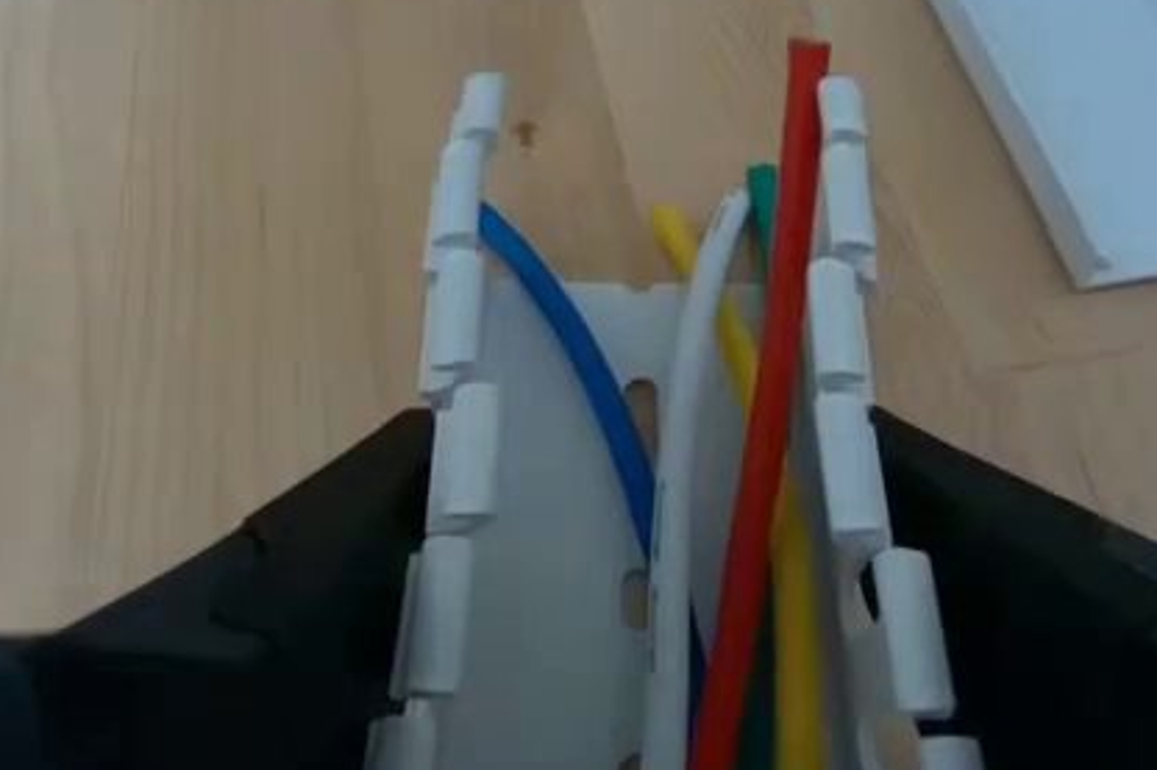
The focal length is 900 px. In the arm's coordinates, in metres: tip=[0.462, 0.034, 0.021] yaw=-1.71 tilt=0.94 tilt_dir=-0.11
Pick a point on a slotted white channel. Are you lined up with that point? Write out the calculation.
Slotted white channel: at (468, 479)
Spot straight below the gripper: (651, 486)
Gap right in the picture ~ -0.019 m
Gap up in the picture ~ -0.013 m
Picture right, in the arm's axes = (cos(yaw), sin(yaw)) = (cos(-1.71), sin(-1.71)) = (-0.139, -0.990)
Picture up, in the arm's axes = (-sin(yaw), cos(yaw)) = (0.990, -0.139)
Move = gap right * picture right + gap up * picture up = -0.019 * (-0.139, -0.990) + (-0.013) * (0.990, -0.139) = (-0.010, 0.021) m
Goal = tip + move = (0.462, 0.034) + (-0.010, 0.021) = (0.452, 0.055) m
Length of the move = sqrt((-0.010)**2 + 0.021**2) = 0.023 m
Lined up (within 0.02 m)? 0.023 >= 0.02, so no
